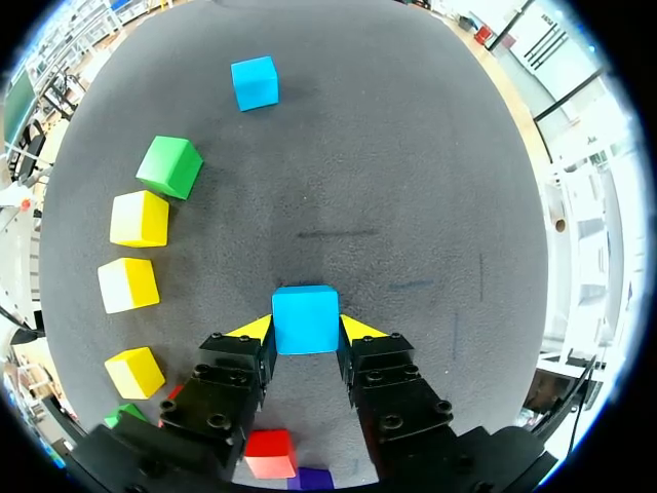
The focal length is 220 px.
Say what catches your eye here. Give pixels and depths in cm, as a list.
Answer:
- blue cube [305, 319]: 9.5 cm

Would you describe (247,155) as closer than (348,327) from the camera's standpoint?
No

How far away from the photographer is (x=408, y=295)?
5.19 inches

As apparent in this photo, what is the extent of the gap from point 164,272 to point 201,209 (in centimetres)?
5.0

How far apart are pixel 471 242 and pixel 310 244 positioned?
130mm

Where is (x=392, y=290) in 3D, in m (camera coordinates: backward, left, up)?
(-0.131, -0.050, -0.033)

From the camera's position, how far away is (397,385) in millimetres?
60

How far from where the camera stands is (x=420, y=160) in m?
0.15

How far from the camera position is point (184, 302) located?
11.8 centimetres

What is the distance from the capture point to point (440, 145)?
0.15m

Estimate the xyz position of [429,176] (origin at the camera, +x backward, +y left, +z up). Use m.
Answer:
(-0.146, -0.089, 0.049)

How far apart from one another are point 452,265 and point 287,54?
0.24 m

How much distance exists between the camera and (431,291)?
0.439ft

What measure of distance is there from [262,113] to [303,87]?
43mm

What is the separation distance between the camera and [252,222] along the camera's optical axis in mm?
129

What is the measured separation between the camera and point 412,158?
0.15 m

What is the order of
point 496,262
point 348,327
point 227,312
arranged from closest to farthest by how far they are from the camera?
point 348,327
point 227,312
point 496,262

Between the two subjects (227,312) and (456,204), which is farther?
(456,204)
